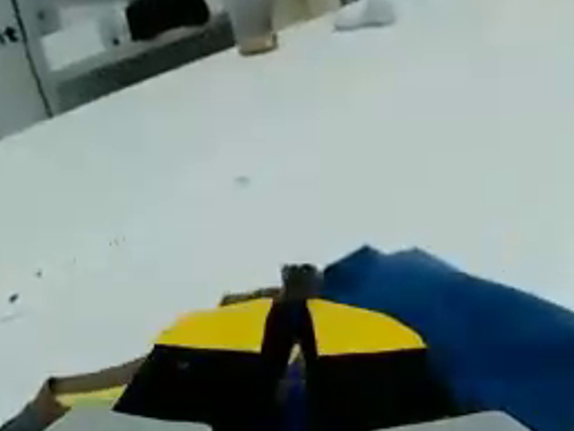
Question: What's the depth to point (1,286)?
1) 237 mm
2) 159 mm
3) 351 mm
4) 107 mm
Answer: 3

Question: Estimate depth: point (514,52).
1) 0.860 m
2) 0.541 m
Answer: 2

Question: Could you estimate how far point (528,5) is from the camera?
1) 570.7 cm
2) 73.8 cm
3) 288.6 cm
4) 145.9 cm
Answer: 2

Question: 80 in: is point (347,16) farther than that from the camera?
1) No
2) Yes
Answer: 1

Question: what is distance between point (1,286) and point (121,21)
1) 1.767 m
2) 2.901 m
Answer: 1

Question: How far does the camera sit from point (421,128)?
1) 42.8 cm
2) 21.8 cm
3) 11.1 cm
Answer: 1

